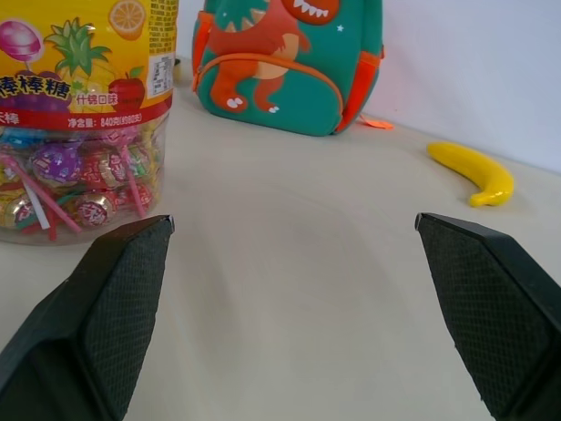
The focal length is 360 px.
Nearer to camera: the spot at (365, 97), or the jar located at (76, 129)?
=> The jar located at (76, 129)
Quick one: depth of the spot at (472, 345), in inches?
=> 3.0 inches
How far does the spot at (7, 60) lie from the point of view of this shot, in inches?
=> 6.0 inches
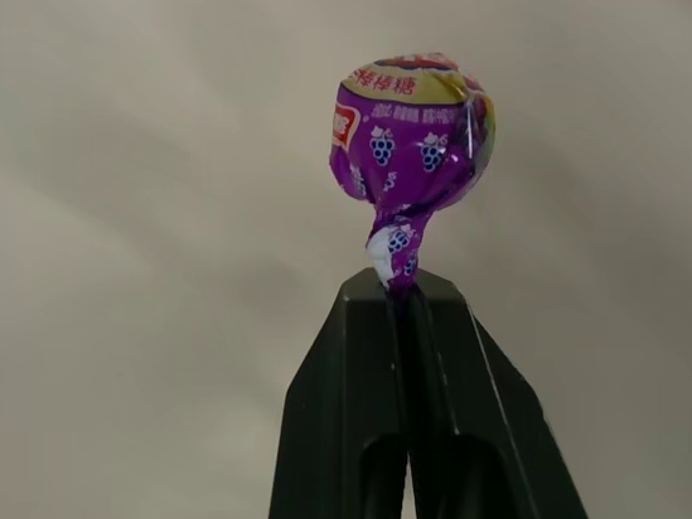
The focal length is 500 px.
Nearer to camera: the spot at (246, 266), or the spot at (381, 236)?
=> The spot at (381, 236)
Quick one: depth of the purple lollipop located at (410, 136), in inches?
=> 3.2 inches
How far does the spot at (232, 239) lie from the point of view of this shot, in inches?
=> 4.8 inches
